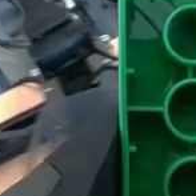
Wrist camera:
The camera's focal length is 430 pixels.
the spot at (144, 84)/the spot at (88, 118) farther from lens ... spot at (88, 118)
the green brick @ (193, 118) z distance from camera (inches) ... 3.7
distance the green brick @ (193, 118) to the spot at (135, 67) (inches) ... 0.7
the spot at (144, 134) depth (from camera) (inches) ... 3.7
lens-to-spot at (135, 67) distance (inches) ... 3.8
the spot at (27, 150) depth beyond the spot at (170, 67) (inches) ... 21.5
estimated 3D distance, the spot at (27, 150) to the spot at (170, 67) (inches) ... 22.2
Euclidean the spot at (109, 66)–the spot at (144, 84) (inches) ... 20.8
